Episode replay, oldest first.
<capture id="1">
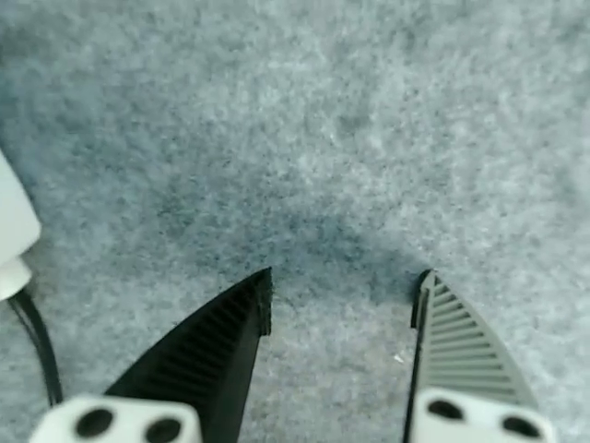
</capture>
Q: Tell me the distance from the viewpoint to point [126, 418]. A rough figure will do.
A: Approximately 7 cm
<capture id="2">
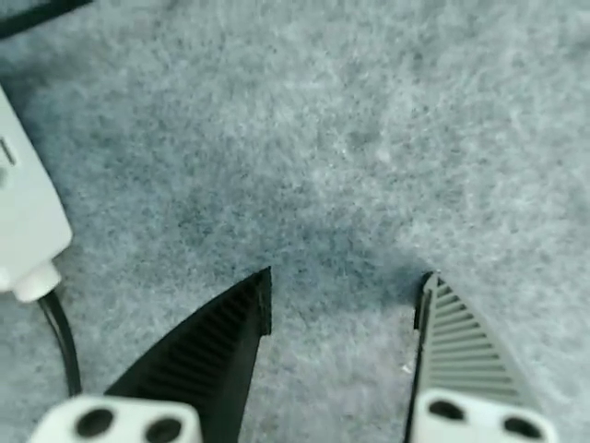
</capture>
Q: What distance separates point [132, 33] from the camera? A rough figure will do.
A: Approximately 12 cm
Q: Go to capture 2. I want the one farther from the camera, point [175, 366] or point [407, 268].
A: Point [407, 268]
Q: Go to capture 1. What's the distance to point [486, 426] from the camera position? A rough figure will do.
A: Approximately 7 cm
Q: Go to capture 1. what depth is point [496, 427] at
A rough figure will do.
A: Approximately 7 cm
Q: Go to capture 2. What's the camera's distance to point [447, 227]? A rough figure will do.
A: Approximately 13 cm
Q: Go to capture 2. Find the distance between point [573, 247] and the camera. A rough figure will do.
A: Approximately 13 cm
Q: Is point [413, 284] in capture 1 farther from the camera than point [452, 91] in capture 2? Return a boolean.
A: True
